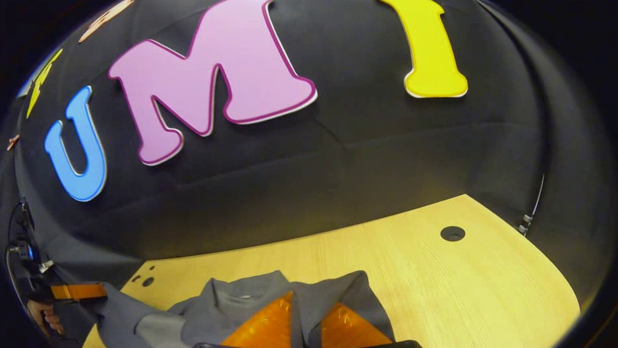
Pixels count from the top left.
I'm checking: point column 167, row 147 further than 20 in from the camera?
no
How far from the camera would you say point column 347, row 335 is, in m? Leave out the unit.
0.075
